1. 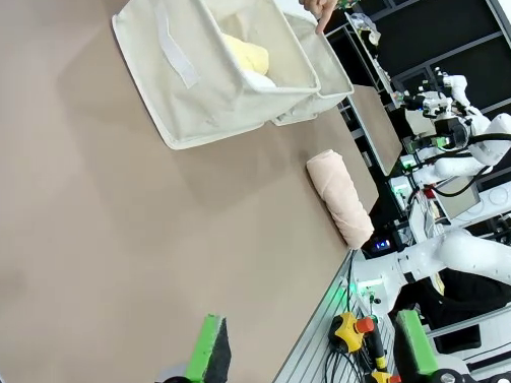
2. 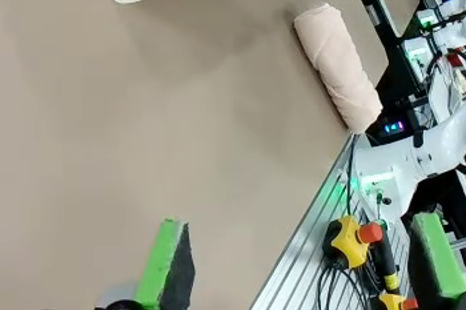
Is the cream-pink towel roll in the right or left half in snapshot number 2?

right

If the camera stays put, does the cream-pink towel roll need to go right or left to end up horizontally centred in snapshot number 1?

left

